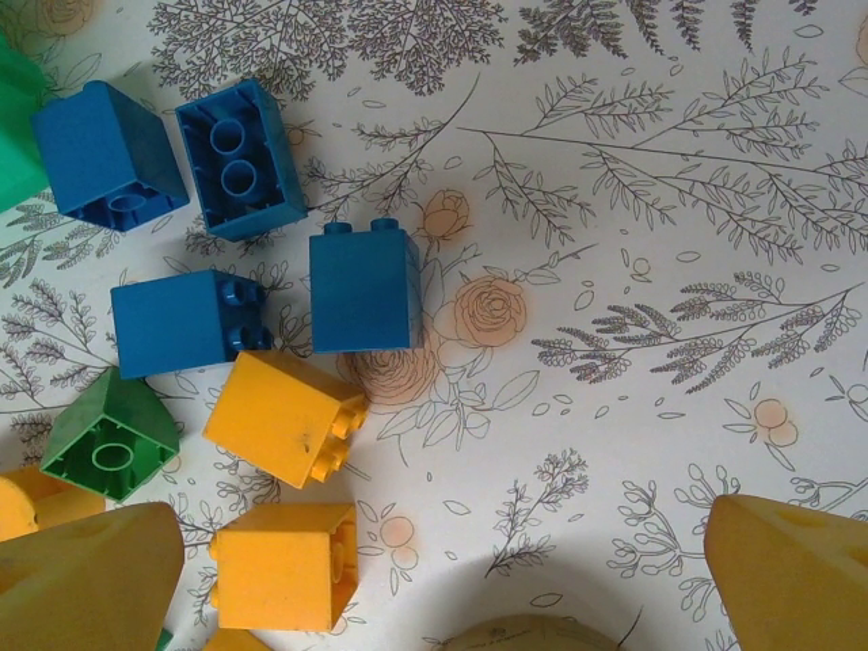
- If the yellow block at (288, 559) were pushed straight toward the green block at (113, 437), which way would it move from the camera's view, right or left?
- Left
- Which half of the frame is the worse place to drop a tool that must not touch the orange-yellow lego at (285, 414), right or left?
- Left
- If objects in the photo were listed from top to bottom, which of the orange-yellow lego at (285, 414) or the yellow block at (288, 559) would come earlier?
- The orange-yellow lego
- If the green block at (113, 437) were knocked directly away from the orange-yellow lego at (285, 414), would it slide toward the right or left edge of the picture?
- Left
